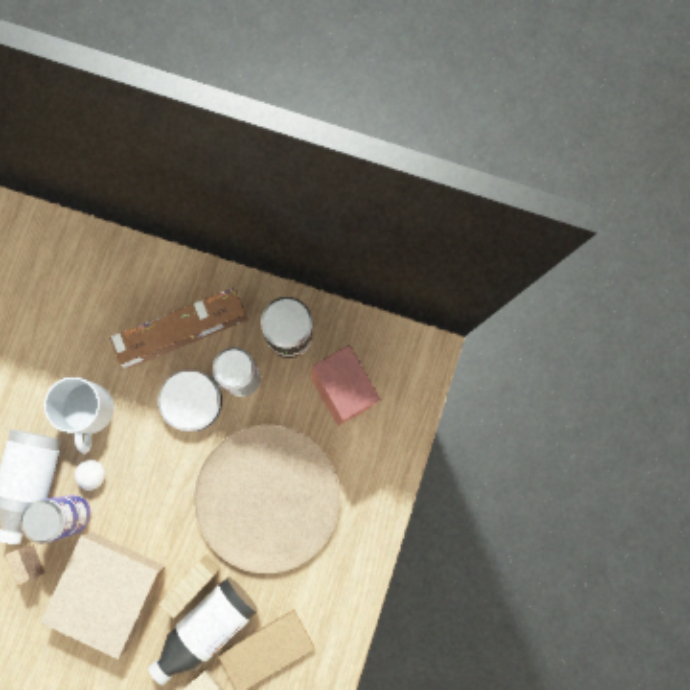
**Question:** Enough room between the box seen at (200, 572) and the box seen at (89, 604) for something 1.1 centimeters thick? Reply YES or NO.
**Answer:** YES

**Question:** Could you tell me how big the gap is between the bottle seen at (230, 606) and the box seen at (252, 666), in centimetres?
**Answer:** 0.9

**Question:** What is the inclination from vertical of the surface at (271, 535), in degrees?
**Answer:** 90

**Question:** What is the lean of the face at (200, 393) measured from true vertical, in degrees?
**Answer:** 90

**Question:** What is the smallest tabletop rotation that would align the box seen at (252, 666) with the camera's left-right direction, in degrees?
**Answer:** 30

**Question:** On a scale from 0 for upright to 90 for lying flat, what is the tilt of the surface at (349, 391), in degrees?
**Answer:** 90

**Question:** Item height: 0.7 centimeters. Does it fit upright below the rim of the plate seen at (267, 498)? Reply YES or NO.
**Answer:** YES

